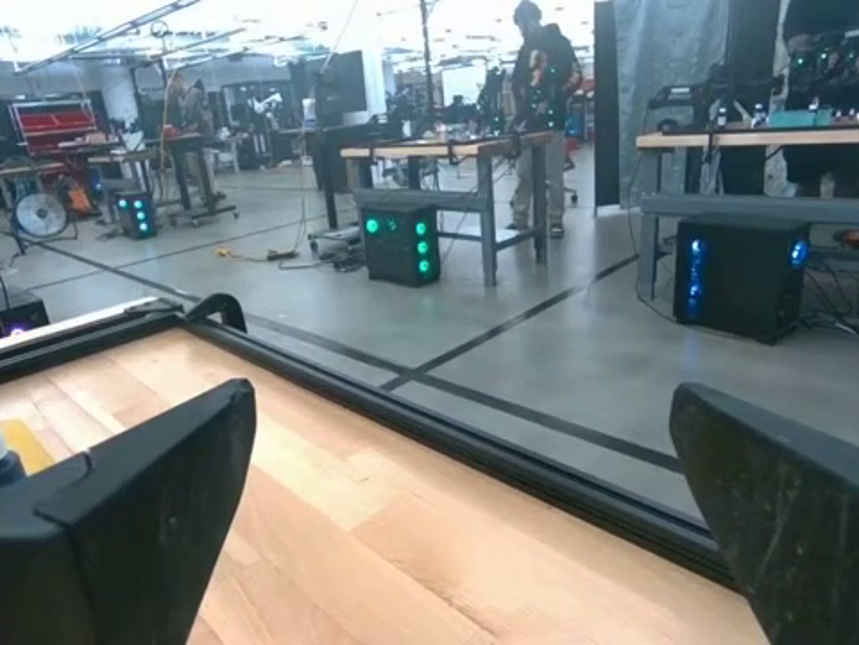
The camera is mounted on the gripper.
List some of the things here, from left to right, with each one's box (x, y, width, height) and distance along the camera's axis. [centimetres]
round floor fan: [16, 194, 54, 44], 479.3 cm
black computer tower: [116, 192, 41, 48], 496.9 cm
black monitor: [290, 50, 77, 74], 366.5 cm
black computer tower: [360, 202, 80, 85], 344.4 cm
black computer tower: [675, 217, 134, 127], 241.5 cm

